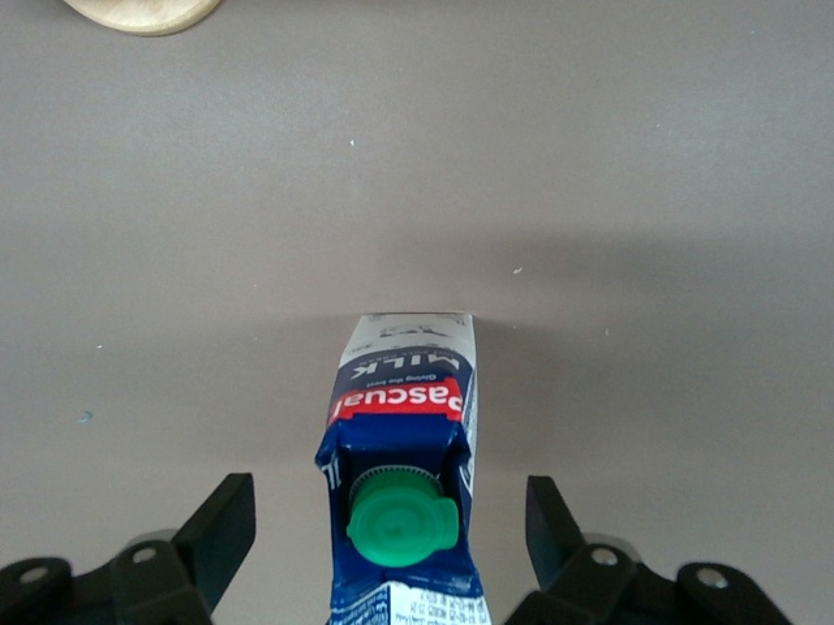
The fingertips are 19 centimeters off the table.
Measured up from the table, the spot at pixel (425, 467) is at 18 centimeters.
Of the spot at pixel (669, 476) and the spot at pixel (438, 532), the spot at pixel (438, 532) is higher.
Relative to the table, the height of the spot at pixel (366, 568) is 19 centimeters.
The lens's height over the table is 33 centimeters.
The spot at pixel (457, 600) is 19 centimeters above the table.
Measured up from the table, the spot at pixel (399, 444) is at 18 centimeters.
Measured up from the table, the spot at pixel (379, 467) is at 18 centimeters.
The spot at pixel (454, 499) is 19 centimeters above the table.
